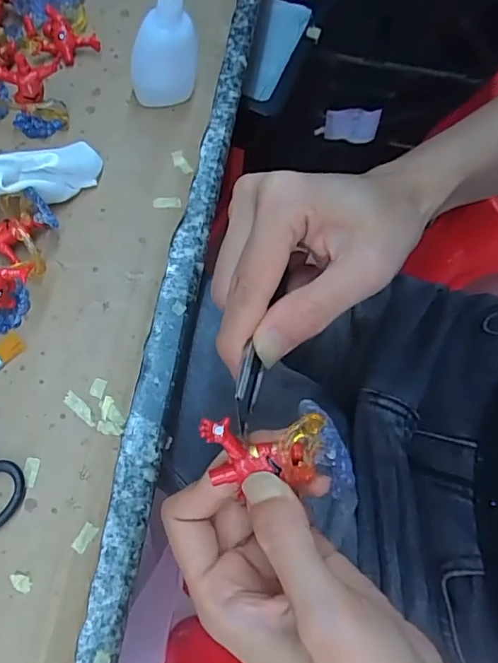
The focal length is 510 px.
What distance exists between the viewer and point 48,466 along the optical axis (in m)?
0.265

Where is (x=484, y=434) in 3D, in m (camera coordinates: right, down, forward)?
(0.139, 0.065, 0.353)

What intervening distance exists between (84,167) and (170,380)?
0.498 feet

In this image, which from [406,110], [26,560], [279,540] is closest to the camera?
[279,540]

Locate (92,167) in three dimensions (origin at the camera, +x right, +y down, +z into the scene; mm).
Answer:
(-108, -110, 330)

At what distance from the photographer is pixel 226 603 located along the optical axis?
0.192 meters

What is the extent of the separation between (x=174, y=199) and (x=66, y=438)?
17.4 cm

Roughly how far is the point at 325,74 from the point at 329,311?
88.8cm

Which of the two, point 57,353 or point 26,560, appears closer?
point 26,560

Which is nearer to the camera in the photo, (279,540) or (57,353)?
(279,540)

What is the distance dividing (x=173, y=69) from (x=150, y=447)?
0.251 meters

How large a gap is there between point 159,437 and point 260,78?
0.618 meters

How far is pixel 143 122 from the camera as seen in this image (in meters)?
0.364

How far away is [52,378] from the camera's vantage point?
0.925 ft

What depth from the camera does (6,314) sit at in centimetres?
28.7

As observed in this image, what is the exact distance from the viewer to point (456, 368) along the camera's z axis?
0.401m

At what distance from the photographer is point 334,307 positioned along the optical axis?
21.5 centimetres

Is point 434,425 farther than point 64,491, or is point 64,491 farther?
point 434,425

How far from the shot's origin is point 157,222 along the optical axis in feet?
1.109

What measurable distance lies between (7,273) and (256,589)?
0.200 m

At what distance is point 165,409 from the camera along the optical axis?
297 mm

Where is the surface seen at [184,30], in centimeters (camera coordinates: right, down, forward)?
(-4.5, -19.1, 32.5)

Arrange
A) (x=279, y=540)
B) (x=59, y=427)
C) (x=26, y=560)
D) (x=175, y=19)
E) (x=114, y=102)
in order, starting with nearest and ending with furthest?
(x=279, y=540), (x=26, y=560), (x=59, y=427), (x=175, y=19), (x=114, y=102)
